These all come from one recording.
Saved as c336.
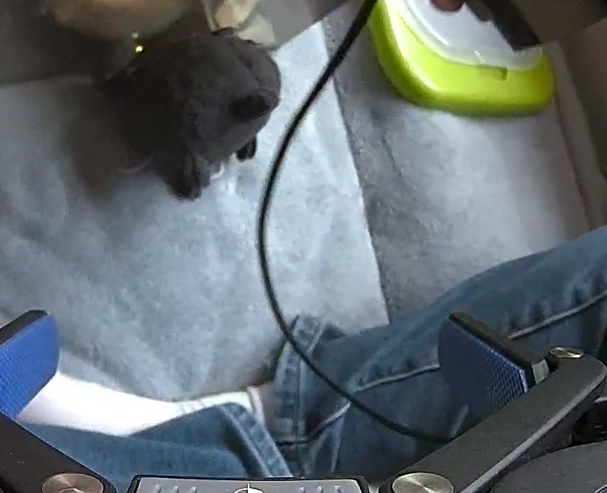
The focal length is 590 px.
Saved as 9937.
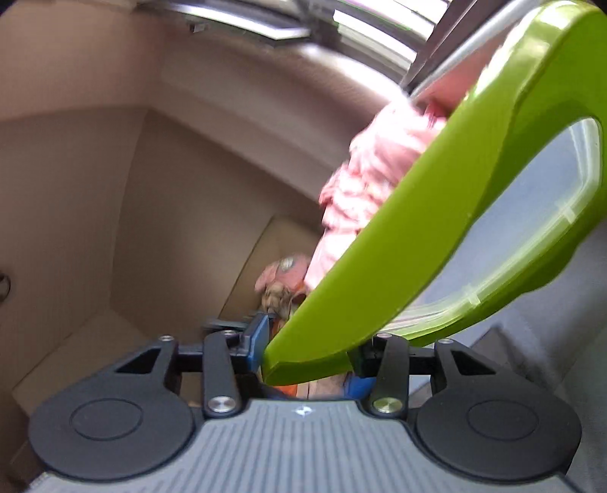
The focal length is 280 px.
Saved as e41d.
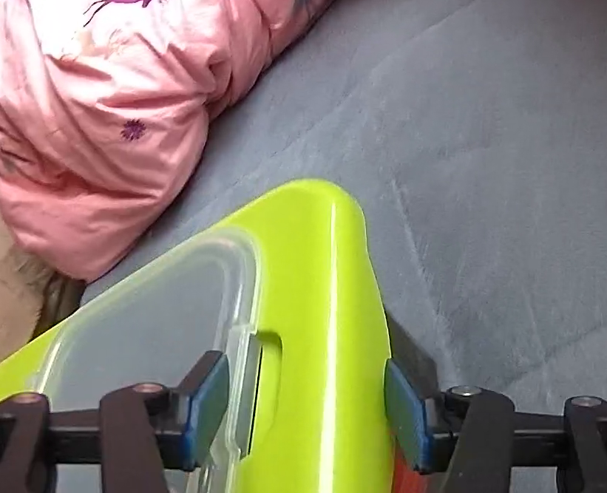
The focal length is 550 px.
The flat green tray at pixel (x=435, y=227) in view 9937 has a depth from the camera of 6.4 cm.
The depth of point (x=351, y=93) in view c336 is 42.7 cm.
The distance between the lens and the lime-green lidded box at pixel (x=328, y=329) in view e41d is 13.5 cm.
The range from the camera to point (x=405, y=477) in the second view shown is 3.5 cm.
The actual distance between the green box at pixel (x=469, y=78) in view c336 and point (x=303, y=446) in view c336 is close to 31.3 cm.
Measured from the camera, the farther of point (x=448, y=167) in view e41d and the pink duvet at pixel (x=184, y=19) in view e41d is the pink duvet at pixel (x=184, y=19) in view e41d.
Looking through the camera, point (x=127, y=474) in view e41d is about 6.9 cm away.
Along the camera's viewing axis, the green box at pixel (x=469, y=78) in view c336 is 46.0 cm out.
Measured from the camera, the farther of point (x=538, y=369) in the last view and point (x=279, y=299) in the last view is point (x=538, y=369) in the last view.
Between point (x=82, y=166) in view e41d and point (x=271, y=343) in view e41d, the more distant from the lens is point (x=82, y=166) in view e41d.
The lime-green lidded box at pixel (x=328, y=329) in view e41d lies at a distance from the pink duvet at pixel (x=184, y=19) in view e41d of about 49.1 cm.
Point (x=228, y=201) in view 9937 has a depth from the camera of 208.9 cm.
